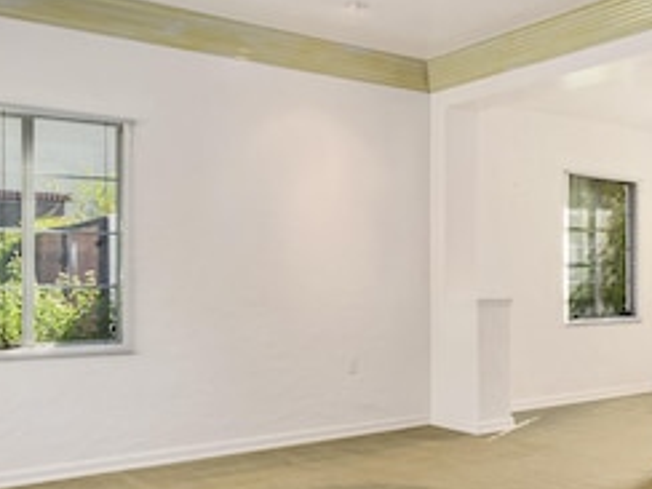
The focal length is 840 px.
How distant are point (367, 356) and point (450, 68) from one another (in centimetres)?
236

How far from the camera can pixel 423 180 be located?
6.86 meters

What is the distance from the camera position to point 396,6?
18.2 feet

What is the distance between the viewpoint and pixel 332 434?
6.35 meters

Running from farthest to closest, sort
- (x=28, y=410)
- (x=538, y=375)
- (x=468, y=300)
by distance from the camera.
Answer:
1. (x=538, y=375)
2. (x=468, y=300)
3. (x=28, y=410)

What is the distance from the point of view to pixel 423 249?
270 inches

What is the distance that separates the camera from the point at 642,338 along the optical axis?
8244 mm

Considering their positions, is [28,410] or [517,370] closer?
[28,410]

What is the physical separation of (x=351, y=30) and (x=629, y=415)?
390 centimetres

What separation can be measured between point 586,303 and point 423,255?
222cm

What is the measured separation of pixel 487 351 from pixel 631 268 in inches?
113

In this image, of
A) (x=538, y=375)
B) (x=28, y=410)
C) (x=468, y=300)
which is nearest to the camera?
(x=28, y=410)

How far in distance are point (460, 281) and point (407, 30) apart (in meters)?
2.02

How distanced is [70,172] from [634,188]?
5.47 m

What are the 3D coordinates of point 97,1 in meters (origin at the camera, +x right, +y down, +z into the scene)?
(-1.35, -1.51, 5.69)

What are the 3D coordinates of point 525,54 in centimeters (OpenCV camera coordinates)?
(142, -136, 584)

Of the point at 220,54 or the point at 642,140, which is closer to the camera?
the point at 220,54

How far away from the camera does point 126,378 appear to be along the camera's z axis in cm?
572

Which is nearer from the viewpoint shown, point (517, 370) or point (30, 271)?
point (30, 271)

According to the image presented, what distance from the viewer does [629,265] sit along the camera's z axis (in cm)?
838

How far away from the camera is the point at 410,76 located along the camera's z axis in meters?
6.81

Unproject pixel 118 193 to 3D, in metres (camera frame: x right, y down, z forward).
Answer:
(-1.27, -0.32, 5.85)

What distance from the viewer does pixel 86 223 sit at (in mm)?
5791
